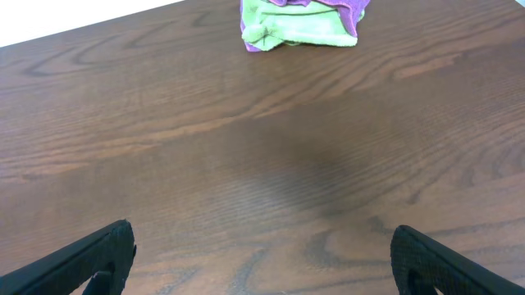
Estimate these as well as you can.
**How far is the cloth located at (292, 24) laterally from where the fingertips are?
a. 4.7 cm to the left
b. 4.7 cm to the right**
b

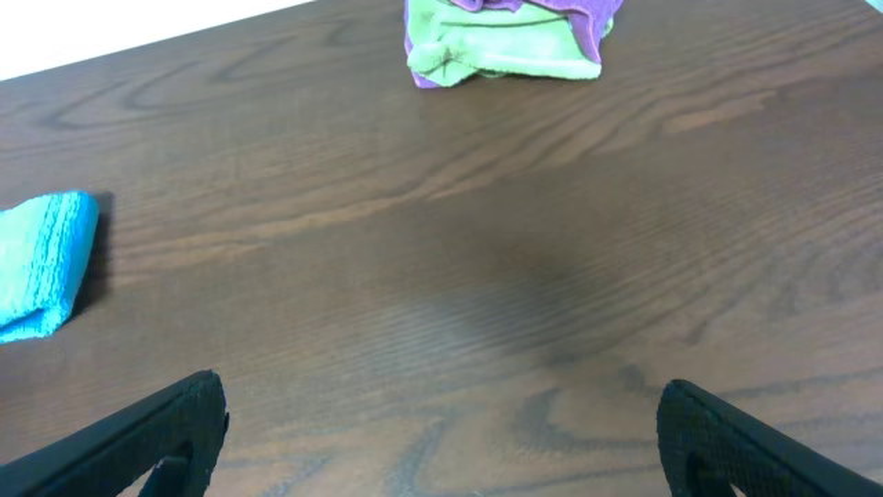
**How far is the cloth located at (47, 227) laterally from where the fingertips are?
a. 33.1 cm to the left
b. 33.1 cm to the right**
a

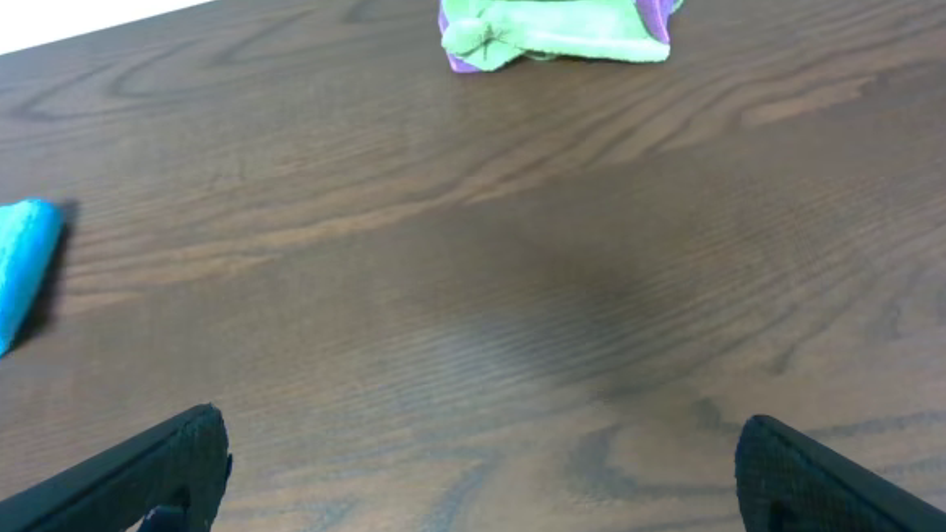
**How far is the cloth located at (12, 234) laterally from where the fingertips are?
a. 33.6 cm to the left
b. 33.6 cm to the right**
a

